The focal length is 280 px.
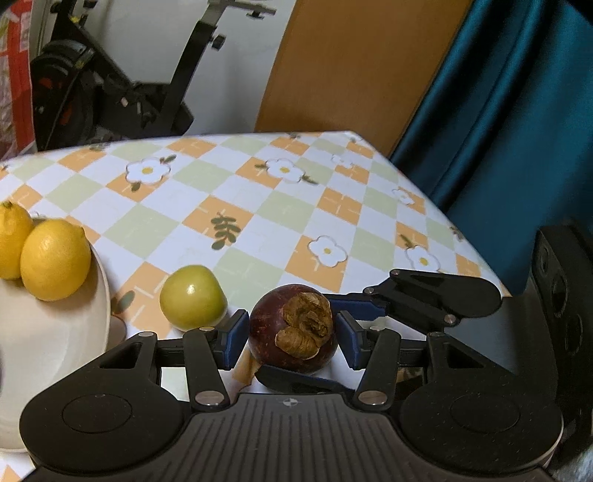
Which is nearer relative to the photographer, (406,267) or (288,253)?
(288,253)

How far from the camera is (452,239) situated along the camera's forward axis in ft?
1.266

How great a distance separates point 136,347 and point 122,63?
1.273 meters

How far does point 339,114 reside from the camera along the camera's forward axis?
20.30 inches

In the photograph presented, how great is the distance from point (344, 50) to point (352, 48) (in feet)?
0.049

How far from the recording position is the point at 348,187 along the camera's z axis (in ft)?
1.244

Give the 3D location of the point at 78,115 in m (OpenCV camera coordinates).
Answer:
(-0.775, -0.492, 0.699)

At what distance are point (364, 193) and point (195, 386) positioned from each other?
36.2 centimetres

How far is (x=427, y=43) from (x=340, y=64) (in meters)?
0.188

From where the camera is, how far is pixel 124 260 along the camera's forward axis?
0.663 ft

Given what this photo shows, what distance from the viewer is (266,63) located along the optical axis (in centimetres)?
90.7

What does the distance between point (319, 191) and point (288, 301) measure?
0.230 m

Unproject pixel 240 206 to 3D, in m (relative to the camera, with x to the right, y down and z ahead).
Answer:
(-0.052, -0.046, 0.286)

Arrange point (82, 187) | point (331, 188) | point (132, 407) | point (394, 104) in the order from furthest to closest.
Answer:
point (394, 104) → point (331, 188) → point (82, 187) → point (132, 407)

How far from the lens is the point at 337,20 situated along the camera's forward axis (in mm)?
365

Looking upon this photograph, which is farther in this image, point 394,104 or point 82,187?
point 394,104

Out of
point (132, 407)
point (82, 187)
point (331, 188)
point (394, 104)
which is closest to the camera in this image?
point (132, 407)

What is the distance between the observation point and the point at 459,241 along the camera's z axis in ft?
1.278

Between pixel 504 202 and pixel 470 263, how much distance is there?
0.151m

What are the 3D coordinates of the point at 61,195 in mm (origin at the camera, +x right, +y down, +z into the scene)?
(-247, -59, 218)

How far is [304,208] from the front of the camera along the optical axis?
0.316 m

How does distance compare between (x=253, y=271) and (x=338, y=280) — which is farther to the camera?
(x=338, y=280)

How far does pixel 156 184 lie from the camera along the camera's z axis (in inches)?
10.73
